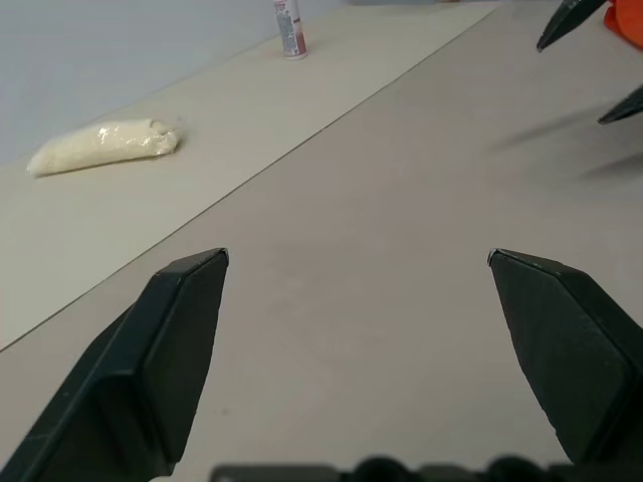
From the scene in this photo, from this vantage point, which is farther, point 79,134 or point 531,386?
point 79,134

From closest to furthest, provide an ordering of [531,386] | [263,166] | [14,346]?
[531,386], [14,346], [263,166]

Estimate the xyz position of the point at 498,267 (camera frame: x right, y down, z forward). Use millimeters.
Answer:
(45, 7, 99)

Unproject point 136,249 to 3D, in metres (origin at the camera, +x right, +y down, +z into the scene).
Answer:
(-0.154, 0.007, 0.327)

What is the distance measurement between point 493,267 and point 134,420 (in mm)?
87

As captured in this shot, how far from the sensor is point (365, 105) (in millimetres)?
472

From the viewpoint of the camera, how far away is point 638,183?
0.853ft

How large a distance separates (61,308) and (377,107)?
37.4 cm

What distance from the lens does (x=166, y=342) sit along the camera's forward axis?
0.065 metres

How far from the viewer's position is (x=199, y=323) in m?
0.079

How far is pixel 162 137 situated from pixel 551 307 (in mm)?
461

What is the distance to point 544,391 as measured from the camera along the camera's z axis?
0.078 metres

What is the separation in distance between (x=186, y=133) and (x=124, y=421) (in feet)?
1.613

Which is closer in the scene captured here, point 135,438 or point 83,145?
point 135,438

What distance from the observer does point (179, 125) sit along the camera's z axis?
1.733 ft

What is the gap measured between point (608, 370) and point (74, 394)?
0.082 metres

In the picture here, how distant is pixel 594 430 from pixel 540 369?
0.62 inches

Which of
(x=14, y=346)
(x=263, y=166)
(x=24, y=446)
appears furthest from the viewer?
(x=263, y=166)

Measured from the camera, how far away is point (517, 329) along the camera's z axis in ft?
0.293

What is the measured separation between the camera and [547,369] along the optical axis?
0.077 m

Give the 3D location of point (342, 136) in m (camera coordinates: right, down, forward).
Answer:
(0.022, -0.111, 0.420)

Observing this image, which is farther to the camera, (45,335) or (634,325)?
(45,335)

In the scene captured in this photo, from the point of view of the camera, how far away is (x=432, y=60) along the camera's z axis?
1.820 feet
